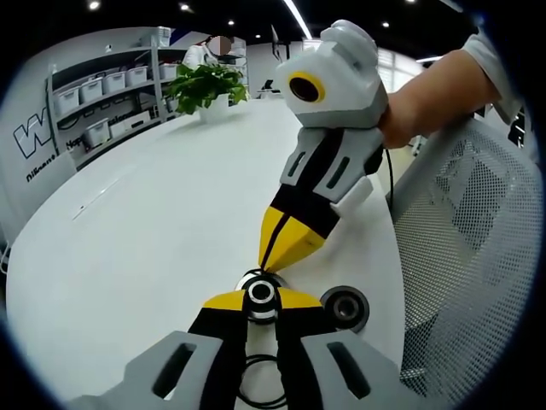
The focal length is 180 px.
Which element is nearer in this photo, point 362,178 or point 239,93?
point 362,178

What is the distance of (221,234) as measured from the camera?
19.8 cm

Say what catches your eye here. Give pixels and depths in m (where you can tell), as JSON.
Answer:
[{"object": "wheel", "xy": [259, 292], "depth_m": 0.119}, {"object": "chair", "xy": [477, 240]}]

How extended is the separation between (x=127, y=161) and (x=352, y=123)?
653 millimetres

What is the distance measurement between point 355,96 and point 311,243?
0.332 feet

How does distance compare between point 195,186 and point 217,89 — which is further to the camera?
point 217,89

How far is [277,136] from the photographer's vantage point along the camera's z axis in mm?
479

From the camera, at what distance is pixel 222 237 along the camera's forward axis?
0.194 meters

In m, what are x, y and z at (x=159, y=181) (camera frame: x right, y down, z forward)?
(-0.220, -0.055, 0.312)

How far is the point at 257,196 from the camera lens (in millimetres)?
251

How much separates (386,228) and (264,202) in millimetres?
163

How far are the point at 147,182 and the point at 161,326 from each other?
0.309 meters

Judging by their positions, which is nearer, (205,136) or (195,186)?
(195,186)

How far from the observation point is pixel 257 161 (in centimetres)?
34.8

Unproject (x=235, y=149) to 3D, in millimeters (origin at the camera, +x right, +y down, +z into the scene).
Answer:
(-83, -139, 405)

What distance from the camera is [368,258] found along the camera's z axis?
16.2 centimetres

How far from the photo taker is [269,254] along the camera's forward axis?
0.135 metres

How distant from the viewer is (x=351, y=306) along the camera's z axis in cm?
10.9
